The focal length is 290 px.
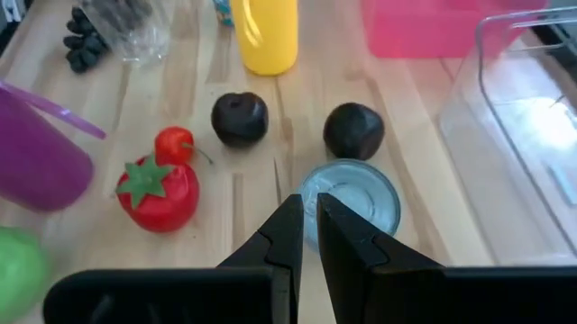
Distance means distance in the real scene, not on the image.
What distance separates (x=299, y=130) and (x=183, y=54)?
0.200 metres

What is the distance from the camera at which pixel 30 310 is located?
23.9cm

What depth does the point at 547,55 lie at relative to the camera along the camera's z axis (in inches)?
14.47

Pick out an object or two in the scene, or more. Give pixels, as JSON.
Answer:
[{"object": "small round steel can", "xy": [350, 200]}]

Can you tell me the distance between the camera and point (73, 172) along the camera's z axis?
0.902ft

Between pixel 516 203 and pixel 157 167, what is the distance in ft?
1.060

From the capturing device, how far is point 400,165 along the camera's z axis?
298 millimetres

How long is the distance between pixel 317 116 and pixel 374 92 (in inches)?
3.04

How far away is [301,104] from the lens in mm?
341

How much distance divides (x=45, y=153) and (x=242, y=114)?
16.8cm

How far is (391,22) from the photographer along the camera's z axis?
12.89 inches

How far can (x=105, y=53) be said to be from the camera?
39.9 centimetres

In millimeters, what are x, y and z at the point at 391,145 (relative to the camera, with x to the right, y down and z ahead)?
(110, -15, 310)

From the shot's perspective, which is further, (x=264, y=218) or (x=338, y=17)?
(x=338, y=17)

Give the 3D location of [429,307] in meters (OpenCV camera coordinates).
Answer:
(0.018, 0.019, 0.038)

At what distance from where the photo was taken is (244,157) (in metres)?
0.308

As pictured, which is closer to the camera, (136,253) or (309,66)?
(136,253)
